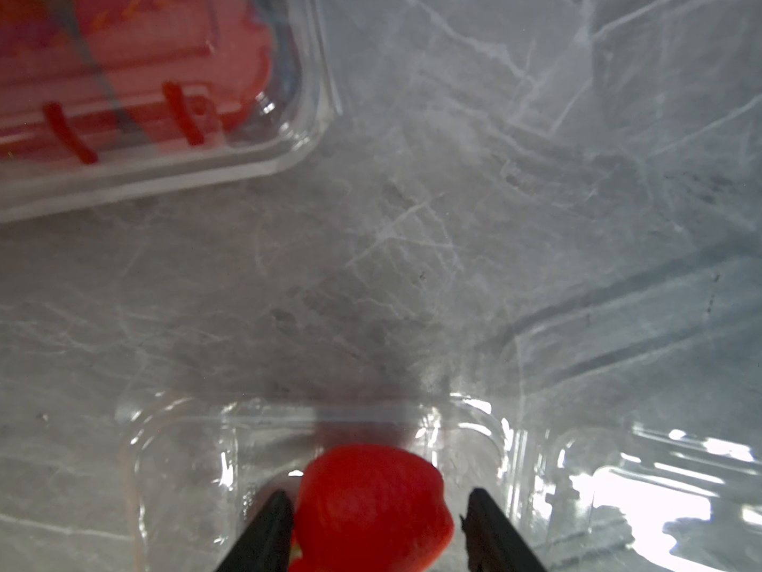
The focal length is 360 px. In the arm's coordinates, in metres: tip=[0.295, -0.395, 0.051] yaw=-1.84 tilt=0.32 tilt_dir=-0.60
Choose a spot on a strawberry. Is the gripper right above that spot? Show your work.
Strawberry: at (374, 524)
Spot straight below the gripper: (382, 509)
Error right in the image ~ -0.003 m
Error up in the image ~ 0.002 m
Image right, in the arm's axes = (cos(yaw), sin(yaw)) = (cos(-1.84), sin(-1.84)) = (-0.266, -0.964)
Image up, in the arm's axes = (-sin(yaw), cos(yaw)) = (0.964, -0.266)
Move = error right * image right + error up * image up = -0.003 * (-0.266, -0.964) + 0.002 * (0.964, -0.266) = (0.003, 0.002) m
Goal = tip + move = (0.295, -0.395) + (0.003, 0.002) = (0.298, -0.393) m
Length of the move = sqrt(0.003**2 + 0.002**2) = 0.004 m
Lined up (within 0.02 m)? 0.004 < 0.02, so yes
